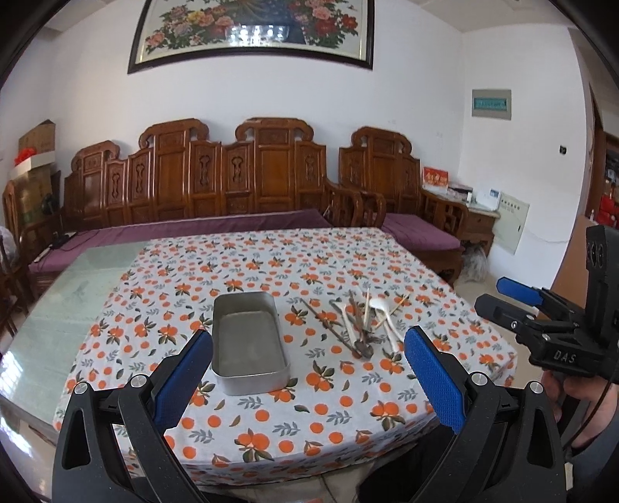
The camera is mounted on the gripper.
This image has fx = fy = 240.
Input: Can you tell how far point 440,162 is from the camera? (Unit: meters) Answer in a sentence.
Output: Point 440,162 sits 1.793 meters from the camera.
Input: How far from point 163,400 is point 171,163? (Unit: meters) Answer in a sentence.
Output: The segment joining point 171,163 and point 163,400 has a length of 1.662 meters.
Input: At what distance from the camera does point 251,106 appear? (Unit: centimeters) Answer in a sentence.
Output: The distance between the lens and point 251,106 is 131.6 centimeters.
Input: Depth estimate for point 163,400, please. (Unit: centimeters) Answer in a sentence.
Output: Measured from the camera, point 163,400 is 6.2 centimeters away.
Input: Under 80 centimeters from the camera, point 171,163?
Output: no
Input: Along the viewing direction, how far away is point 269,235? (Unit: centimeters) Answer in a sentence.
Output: The camera sees point 269,235 at a depth of 90.0 centimeters.
